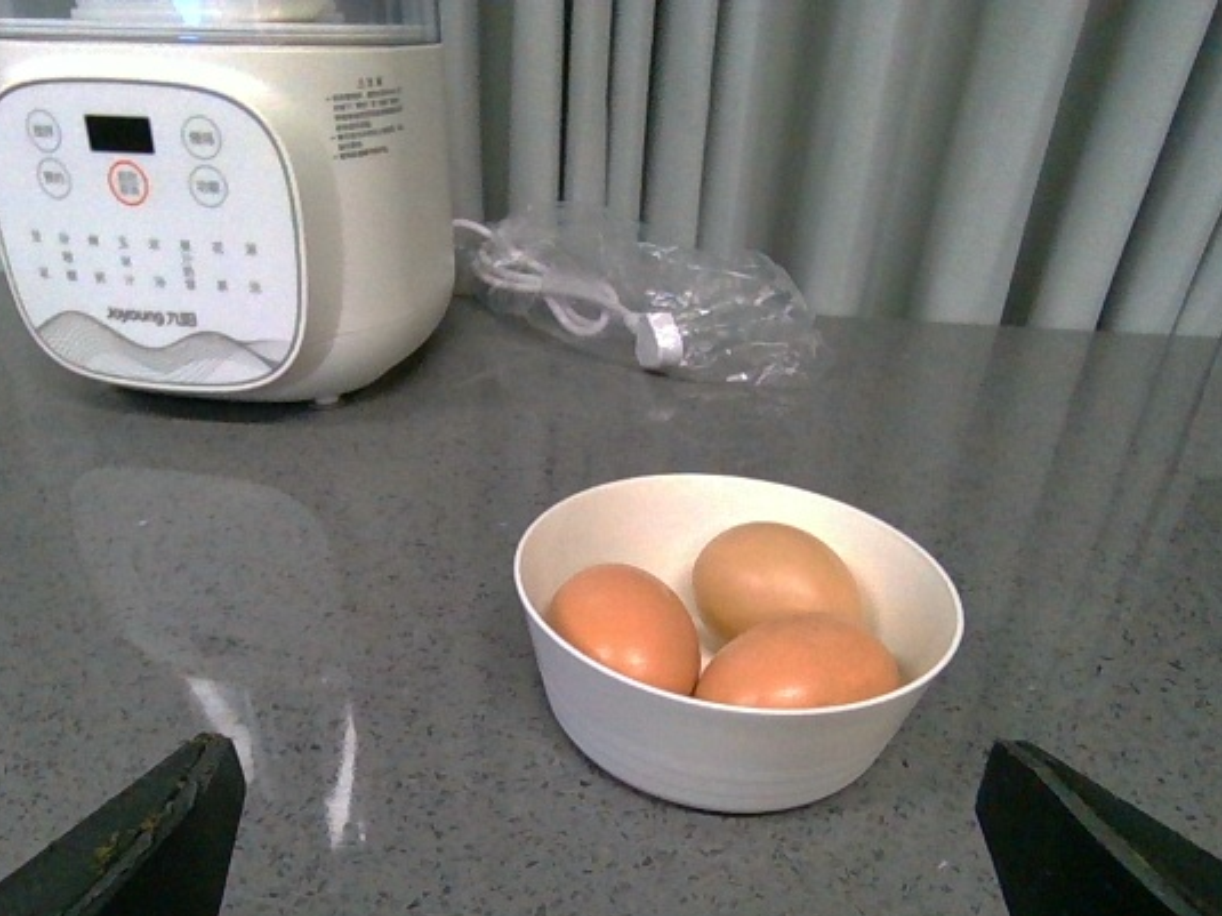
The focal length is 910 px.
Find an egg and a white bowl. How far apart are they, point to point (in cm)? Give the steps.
Egg: pixel (613, 611), depth: about 24.3 cm
White bowl: pixel (693, 752), depth: about 21.4 cm
Difference across the image: about 3.6 cm
Depth difference = 24.3 - 21.4 = 2.9 cm
Straight-line distance = sqrt(difference across the image^2 + depth difference^2) = sqrt(3.6^2 + 2.9^2) = 4.6 cm
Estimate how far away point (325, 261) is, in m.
0.403
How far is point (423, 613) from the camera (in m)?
0.312
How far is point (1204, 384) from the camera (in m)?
0.539
